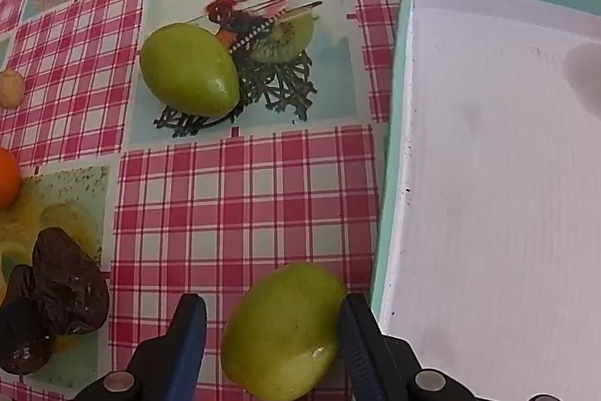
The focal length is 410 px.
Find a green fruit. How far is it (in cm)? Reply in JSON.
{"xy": [279, 339], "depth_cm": 11.5}
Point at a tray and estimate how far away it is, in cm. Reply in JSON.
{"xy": [590, 234], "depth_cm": 13.2}
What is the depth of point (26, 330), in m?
0.147
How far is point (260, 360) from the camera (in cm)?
11.5
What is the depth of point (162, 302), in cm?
17.2
